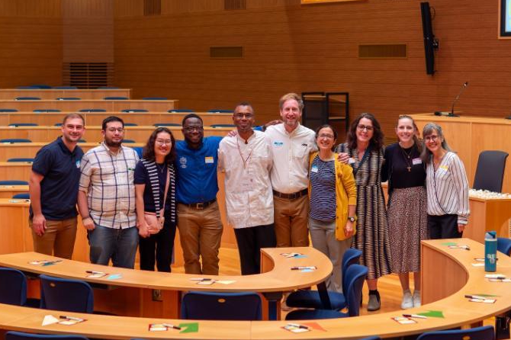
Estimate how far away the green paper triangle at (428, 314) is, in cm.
433.2
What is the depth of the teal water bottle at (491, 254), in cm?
519.5
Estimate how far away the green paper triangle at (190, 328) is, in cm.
408.0
